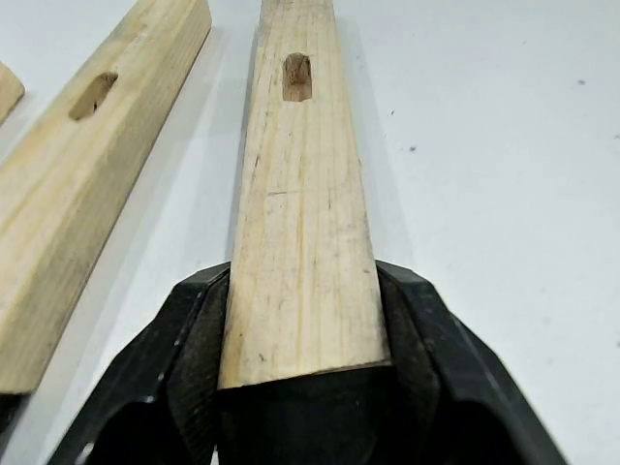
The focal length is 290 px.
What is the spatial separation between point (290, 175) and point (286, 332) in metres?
0.05

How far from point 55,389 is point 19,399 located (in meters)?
0.01

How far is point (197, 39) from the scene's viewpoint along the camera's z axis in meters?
0.17

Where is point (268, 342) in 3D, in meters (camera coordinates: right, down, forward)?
(-0.009, 0.022, 0.072)

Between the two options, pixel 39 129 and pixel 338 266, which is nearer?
pixel 338 266

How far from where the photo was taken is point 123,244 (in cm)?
11.0

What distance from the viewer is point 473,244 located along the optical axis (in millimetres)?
106

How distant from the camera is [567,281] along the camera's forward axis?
9.8 cm

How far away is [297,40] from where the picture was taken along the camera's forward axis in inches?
5.65

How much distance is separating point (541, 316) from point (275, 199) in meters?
0.09

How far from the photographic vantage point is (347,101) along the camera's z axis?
0.391ft

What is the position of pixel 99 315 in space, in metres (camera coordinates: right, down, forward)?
(-0.068, 0.021, 0.097)

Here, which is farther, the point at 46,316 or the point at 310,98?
the point at 310,98

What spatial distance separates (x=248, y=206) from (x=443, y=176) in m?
0.08

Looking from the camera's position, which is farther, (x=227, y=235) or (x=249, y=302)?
(x=227, y=235)

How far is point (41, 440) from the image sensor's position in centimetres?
8.0

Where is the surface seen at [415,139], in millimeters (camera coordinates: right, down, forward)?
(49, -50, 133)

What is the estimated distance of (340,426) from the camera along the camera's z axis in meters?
0.07

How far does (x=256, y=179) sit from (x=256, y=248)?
1.06 inches

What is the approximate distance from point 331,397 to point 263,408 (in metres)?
0.02

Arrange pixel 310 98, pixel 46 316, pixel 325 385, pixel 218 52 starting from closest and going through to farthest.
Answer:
pixel 325 385 → pixel 46 316 → pixel 310 98 → pixel 218 52

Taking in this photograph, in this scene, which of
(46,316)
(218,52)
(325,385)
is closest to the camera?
(325,385)

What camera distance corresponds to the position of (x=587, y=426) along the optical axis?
7.8cm
